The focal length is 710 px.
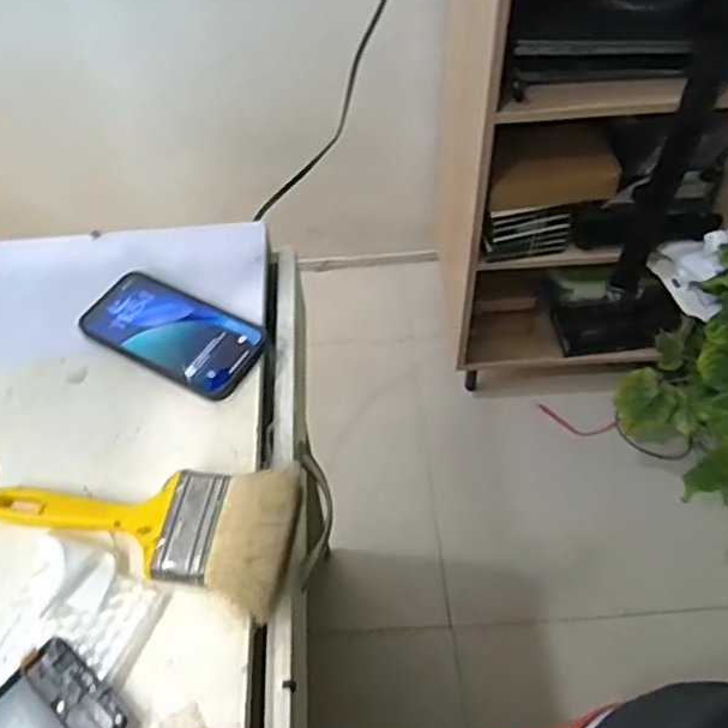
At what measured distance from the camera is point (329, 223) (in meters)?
1.584

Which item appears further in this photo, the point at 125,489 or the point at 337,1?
the point at 337,1

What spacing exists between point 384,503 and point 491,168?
0.584 meters

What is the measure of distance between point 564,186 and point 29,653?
90.5cm

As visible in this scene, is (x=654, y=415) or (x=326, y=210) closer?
(x=654, y=415)

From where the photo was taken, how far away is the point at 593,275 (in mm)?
1184

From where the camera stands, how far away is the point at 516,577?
119.3 centimetres

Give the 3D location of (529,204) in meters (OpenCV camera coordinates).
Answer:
(0.242, -0.234, 1.051)

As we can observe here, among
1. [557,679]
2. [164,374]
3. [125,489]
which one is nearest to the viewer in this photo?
[125,489]

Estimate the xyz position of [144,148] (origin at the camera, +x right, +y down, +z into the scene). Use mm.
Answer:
(-445, -437, 1418)

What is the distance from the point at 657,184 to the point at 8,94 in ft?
3.701

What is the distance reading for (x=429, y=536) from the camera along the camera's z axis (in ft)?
4.010

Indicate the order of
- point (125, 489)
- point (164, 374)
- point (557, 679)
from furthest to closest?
1. point (557, 679)
2. point (164, 374)
3. point (125, 489)

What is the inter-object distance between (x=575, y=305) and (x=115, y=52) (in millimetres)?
960

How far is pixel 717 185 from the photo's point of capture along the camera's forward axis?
43.54 inches

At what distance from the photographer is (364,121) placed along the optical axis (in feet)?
4.677

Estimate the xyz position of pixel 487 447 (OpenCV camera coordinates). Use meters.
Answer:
(0.222, 0.151, 1.291)

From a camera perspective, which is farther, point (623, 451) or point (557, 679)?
point (623, 451)

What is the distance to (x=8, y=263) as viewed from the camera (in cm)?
63.7

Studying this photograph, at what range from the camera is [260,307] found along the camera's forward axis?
1.928ft

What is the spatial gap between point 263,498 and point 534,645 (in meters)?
0.842

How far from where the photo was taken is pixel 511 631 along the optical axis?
115.3 cm

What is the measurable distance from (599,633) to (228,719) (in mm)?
895
